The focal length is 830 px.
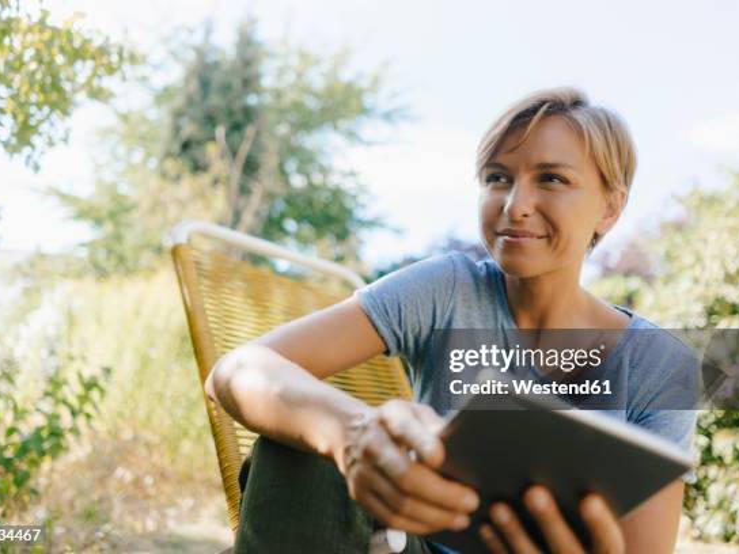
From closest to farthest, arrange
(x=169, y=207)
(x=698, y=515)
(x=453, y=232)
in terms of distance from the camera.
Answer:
(x=698, y=515)
(x=453, y=232)
(x=169, y=207)

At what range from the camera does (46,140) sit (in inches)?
108

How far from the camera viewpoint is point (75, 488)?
3.77 m

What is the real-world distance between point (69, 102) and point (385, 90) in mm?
21080

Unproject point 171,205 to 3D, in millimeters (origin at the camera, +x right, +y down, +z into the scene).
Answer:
(-3601, -1299, 15157)

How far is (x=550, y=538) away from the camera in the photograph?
1080 millimetres

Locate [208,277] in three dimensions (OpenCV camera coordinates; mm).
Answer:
(-471, 2, 2435)

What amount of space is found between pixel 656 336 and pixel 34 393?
329cm

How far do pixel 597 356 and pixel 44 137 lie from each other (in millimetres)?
1941

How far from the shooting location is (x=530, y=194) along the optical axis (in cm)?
167

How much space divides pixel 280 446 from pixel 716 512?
11.6 feet

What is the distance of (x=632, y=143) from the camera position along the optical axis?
1793 mm

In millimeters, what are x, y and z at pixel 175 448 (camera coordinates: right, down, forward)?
(-1217, 1080, 5231)

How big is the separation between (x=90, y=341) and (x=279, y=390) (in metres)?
4.62

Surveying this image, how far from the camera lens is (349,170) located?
22839 millimetres

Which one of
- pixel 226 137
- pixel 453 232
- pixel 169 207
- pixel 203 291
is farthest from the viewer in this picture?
pixel 226 137

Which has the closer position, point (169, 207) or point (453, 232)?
point (453, 232)

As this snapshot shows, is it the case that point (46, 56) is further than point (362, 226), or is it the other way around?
point (362, 226)

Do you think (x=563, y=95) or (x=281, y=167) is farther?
(x=281, y=167)

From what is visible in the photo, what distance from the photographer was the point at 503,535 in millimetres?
1111

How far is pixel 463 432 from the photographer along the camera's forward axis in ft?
3.02

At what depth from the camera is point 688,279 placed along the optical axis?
455cm

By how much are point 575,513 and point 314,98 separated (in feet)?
72.6
